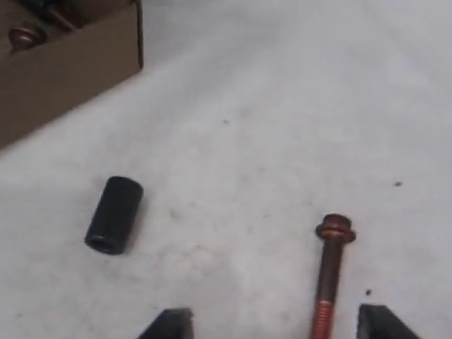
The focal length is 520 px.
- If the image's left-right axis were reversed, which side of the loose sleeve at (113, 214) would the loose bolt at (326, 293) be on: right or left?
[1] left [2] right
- [1]
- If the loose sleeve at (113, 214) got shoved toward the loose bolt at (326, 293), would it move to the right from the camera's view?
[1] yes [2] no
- [1]
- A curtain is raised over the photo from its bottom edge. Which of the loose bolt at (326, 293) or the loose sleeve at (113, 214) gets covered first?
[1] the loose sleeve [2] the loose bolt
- [2]
